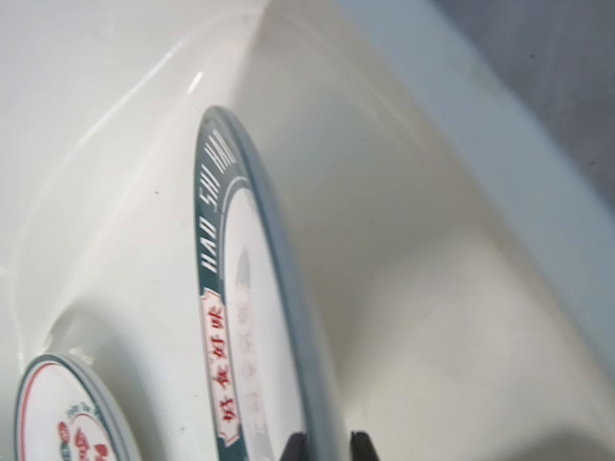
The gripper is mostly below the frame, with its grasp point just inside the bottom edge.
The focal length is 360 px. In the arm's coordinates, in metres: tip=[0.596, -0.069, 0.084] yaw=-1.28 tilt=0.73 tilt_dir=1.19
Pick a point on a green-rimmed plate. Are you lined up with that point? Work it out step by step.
Green-rimmed plate: at (216, 225)
Where the gripper would land, going straight down: (404, 378)
Error right in the image ≈ -0.084 m
Error up in the image ≈ 0.057 m
Image right, in the arm's axes = (cos(yaw), sin(yaw)) = (cos(-1.28), sin(-1.28)) = (0.287, -0.958)
Image up, in the arm's axes = (-sin(yaw), cos(yaw)) = (0.958, 0.287)
Move = error right * image right + error up * image up = -0.084 * (0.287, -0.958) + 0.057 * (0.958, 0.287) = (0.030, 0.097) m
Target = tip + move = (0.596, -0.069) + (0.030, 0.097) = (0.626, 0.028) m
Distance to move = sqrt(0.030^2 + 0.097^2) = 0.102 m
Lined up (within 0.02 m)? 0.102 >= 0.02, so no
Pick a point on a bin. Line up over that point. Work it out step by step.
Bin: at (78, 103)
Where the gripper would land, going straight down: (404, 378)
Error right in the image ≈ -0.136 m
Error up in the image ≈ 0.110 m
Image right, in the arm's axes = (cos(yaw), sin(yaw)) = (cos(-1.28), sin(-1.28)) = (0.287, -0.958)
Image up, in the arm's axes = (-sin(yaw), cos(yaw)) = (0.958, 0.287)
Move = error right * image right + error up * image up = -0.136 * (0.287, -0.958) + 0.110 * (0.958, 0.287) = (0.066, 0.162) m
Target = tip + move = (0.596, -0.069) + (0.066, 0.162) = (0.662, 0.093) m
Distance to move = sqrt(0.066^2 + 0.162^2) = 0.175 m
Lined up already (within 0.02 m)? 0.175 >= 0.02, so no
